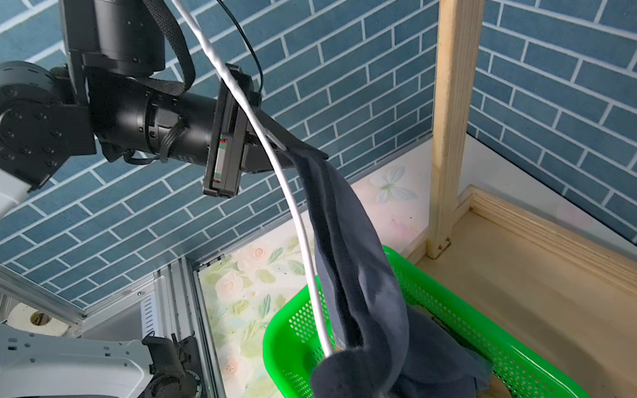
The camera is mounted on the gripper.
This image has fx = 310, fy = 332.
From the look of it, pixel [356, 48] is 0.64 m from the camera.
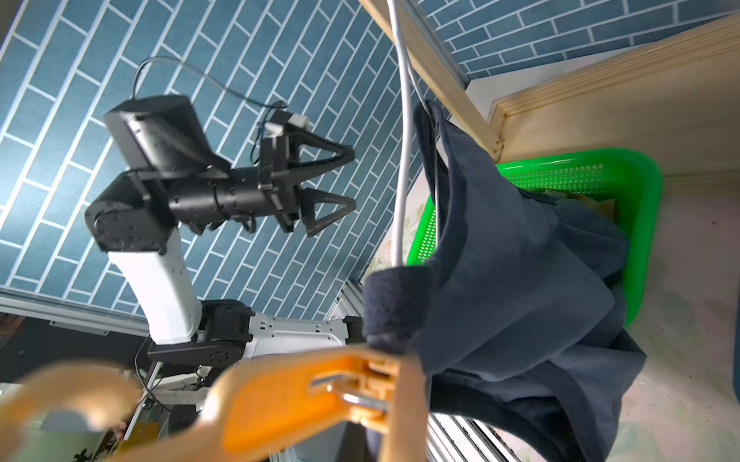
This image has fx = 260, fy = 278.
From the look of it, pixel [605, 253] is 0.32 m from the camera.
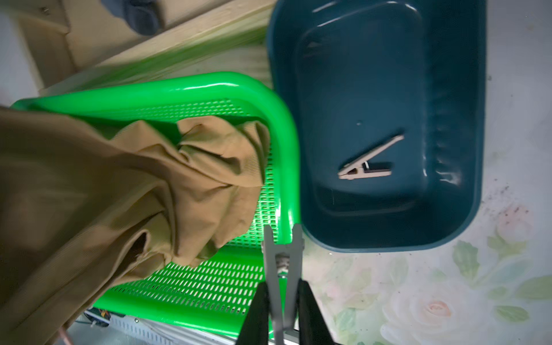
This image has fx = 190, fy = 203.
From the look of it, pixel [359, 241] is 0.21 m from the camera.
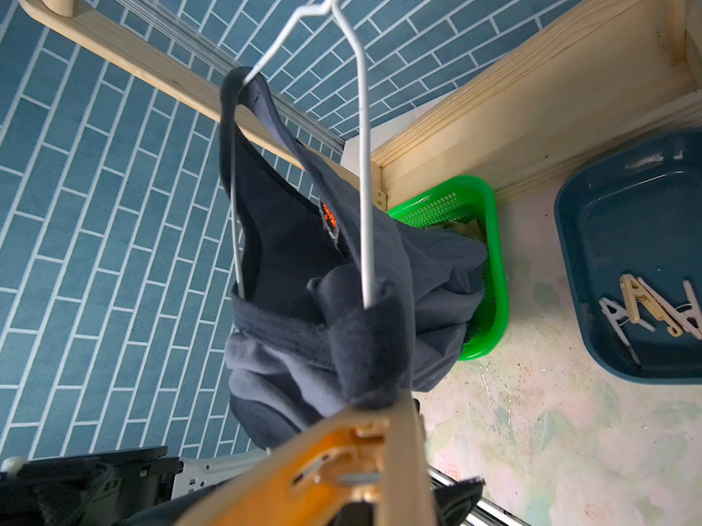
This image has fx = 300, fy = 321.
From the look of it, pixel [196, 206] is 0.76 m from the camera.
